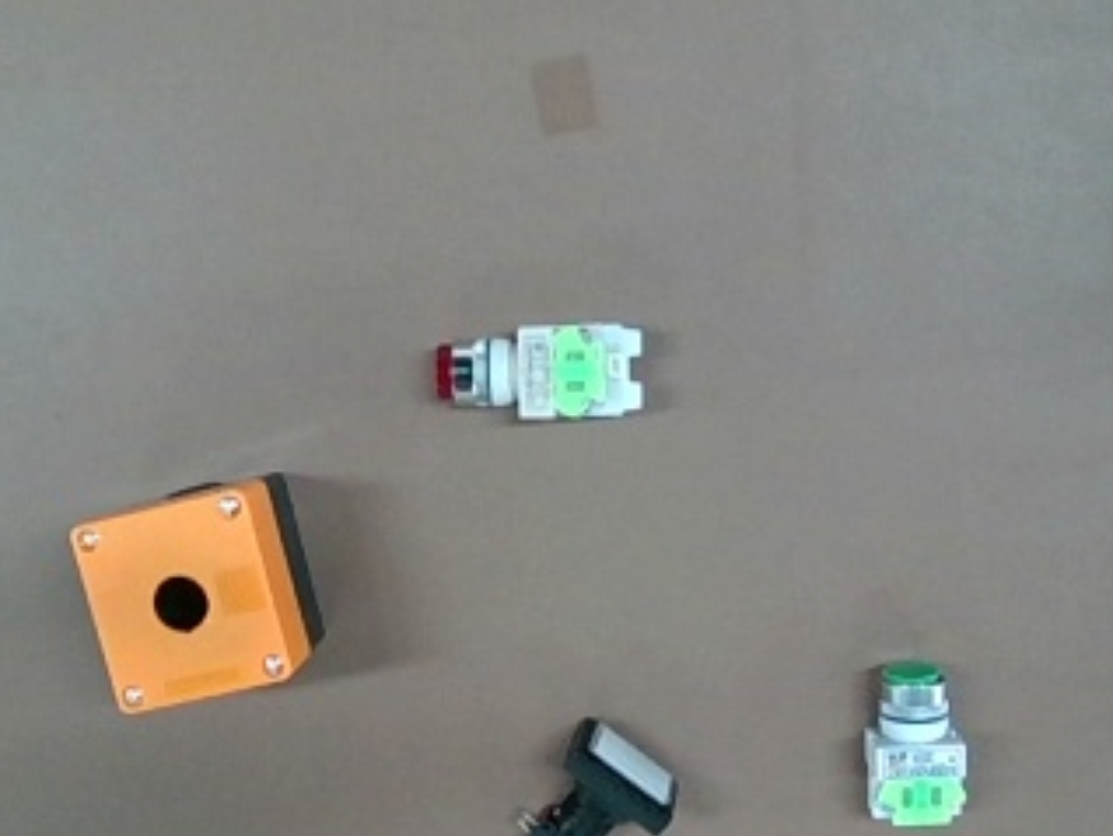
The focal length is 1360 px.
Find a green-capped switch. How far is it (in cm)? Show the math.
Pixel: (915, 739)
Opposite edges: (915, 662), (915, 827)
Apparent span = 827 - 662 = 165 px
Physical span ≈ 6.8 cm
Depth = focal length · physical span / apparent span = 1360 · 6.8 / 165 = 56.0 cm
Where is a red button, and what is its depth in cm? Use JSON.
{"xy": [551, 376], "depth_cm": 53.8}
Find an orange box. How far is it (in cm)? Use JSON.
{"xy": [190, 596], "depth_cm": 53.0}
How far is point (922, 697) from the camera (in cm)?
55.4
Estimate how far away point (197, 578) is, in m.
0.518
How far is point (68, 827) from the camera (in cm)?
60.3
